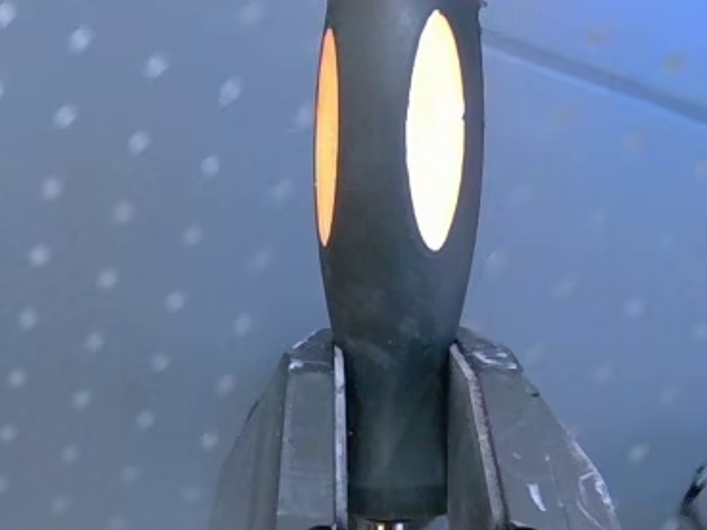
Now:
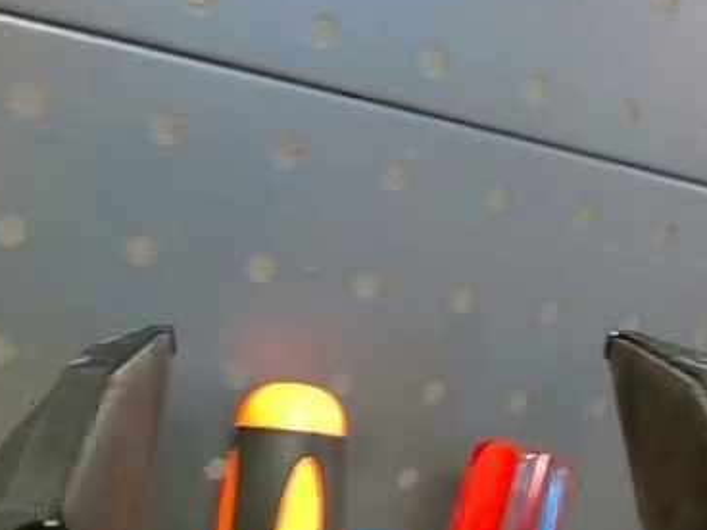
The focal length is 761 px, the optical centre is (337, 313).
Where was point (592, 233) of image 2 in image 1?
out of view
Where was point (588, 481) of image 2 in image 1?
out of view
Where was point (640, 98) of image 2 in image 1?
out of view
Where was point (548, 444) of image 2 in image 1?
out of view
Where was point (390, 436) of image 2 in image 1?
out of view
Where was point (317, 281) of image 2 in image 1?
out of view
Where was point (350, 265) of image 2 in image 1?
out of view
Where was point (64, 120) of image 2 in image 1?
out of view
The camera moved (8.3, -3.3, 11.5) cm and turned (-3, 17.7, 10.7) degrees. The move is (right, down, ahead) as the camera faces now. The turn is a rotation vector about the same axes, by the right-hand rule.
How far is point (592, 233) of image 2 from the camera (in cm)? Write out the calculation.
In image 1: out of view, so can't triangulate
Depth ~ 18.1 cm
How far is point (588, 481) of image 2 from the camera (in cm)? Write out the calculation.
In image 1: out of view, so can't triangulate
Depth ~ 21.1 cm
